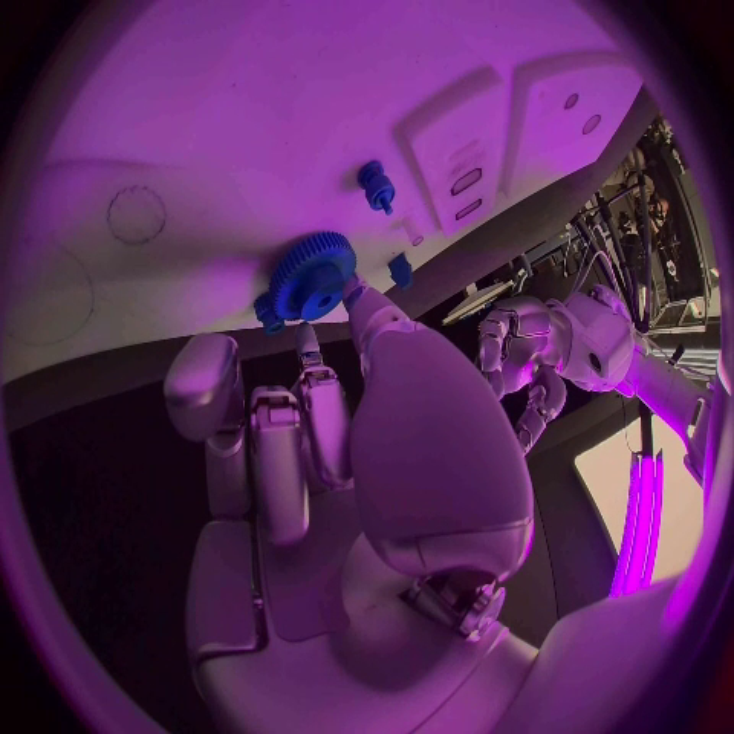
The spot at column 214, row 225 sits 6.7 centimeters from the camera.
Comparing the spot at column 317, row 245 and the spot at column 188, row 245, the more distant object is the spot at column 317, row 245.
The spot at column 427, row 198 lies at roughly 11.7 centimeters from the camera.
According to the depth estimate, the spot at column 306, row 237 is 10.7 centimeters from the camera.
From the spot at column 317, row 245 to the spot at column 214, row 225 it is 5.5 centimeters.
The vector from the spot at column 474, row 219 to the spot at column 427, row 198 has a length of 6.9 centimeters.
